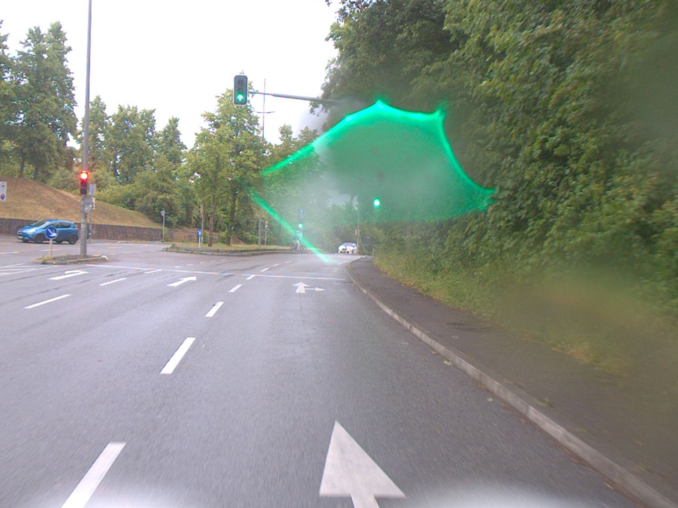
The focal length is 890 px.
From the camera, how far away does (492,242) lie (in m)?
17.5

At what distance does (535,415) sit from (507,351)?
3.42 m

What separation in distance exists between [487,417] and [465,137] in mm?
10026

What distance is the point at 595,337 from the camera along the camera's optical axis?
1030 cm

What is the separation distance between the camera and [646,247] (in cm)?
1089

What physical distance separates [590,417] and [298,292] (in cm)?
1484

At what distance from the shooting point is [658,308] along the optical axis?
385 inches

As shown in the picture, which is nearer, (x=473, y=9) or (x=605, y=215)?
(x=605, y=215)

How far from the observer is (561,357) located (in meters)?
10.8

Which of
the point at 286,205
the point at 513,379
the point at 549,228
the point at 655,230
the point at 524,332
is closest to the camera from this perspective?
the point at 513,379

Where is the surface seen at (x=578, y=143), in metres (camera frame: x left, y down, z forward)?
(-3.38, -1.50, 12.82)

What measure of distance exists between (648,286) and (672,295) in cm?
24

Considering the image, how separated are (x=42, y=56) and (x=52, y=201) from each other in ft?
38.6

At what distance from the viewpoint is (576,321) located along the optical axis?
1140 cm

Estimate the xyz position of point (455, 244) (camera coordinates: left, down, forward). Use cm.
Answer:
(-306, -24, 2373)

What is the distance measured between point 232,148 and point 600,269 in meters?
44.7

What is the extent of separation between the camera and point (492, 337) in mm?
12461

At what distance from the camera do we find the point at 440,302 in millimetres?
18663

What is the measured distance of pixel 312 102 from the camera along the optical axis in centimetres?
3424

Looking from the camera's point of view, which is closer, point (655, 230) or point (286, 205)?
point (655, 230)

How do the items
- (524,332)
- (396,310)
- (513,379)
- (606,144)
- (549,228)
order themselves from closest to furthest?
(513,379)
(606,144)
(524,332)
(549,228)
(396,310)

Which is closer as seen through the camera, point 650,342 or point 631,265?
point 650,342

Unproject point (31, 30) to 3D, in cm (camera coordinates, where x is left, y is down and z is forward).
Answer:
(2597, -1800, 7394)
